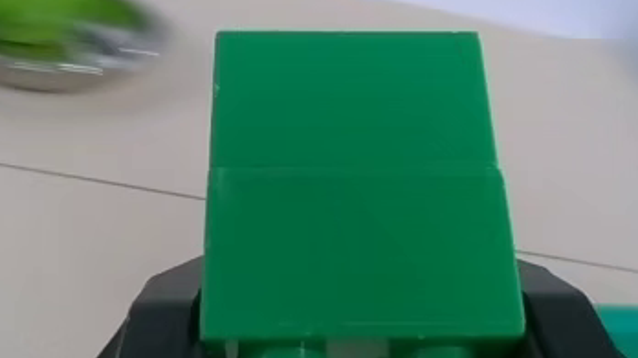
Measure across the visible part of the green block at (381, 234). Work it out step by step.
Physical size ≈ 3.1 cm
Edge pixels: (206, 234), (510, 234)
Size in the image = 510 - 206 = 304 px
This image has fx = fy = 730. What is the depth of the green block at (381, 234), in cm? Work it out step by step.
Depth = focal length * physical size / size in the image = 730 * 3.1 / 304 = 7.4 cm
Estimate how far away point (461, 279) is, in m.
0.07
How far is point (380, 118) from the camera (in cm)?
8.0
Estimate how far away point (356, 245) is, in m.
0.07
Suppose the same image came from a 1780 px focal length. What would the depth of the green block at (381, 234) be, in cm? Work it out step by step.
Depth = focal length * physical size / size in the image = 1780 * 3.1 / 304 = 18.2 cm
